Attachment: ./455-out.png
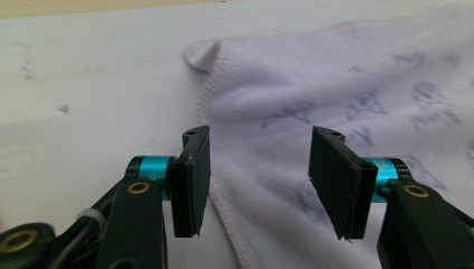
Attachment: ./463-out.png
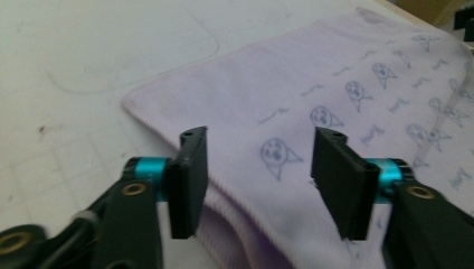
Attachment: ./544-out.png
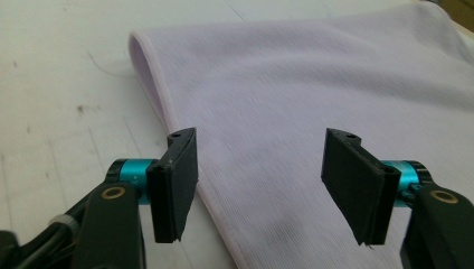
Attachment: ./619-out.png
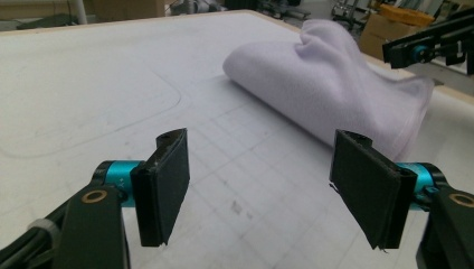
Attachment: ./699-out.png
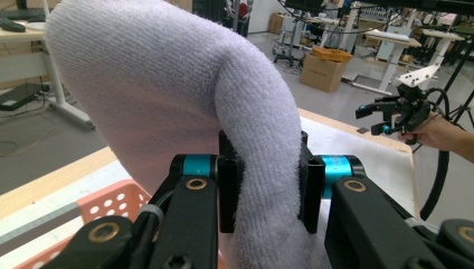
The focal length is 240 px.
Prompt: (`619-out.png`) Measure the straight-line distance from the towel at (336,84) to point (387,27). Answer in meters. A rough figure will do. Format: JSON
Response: {"estimate_m": 2.65}

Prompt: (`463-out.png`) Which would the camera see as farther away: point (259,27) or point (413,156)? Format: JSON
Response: {"estimate": "point (259,27)"}

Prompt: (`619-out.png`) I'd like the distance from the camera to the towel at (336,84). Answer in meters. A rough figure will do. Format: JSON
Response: {"estimate_m": 0.21}

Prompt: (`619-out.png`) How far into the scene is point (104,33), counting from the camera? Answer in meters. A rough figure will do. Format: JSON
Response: {"estimate_m": 0.33}

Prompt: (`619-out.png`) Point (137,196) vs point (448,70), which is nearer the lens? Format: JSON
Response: {"estimate": "point (137,196)"}

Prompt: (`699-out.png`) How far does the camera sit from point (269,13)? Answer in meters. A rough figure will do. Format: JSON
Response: {"estimate_m": 4.66}

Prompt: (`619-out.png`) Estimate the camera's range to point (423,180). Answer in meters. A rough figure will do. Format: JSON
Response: {"estimate_m": 0.07}

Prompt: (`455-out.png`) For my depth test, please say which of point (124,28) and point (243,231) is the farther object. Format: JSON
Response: {"estimate": "point (124,28)"}

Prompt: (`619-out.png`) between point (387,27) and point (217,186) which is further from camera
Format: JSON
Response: {"estimate": "point (387,27)"}

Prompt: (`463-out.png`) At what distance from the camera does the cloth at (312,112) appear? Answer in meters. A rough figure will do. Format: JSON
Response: {"estimate_m": 0.20}

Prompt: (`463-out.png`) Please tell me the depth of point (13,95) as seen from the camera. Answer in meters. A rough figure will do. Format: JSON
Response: {"estimate_m": 0.16}

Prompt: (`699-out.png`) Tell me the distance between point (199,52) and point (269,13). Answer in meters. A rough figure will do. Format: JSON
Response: {"estimate_m": 5.17}

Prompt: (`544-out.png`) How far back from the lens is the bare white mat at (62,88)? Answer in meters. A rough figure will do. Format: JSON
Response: {"estimate_m": 0.15}

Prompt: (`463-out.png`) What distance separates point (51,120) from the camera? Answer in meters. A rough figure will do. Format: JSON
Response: {"estimate_m": 0.15}

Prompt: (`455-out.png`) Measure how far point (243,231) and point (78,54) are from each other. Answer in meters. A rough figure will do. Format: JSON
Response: {"estimate_m": 0.15}

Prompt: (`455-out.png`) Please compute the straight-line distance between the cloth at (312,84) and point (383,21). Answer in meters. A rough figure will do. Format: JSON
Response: {"estimate_m": 0.13}

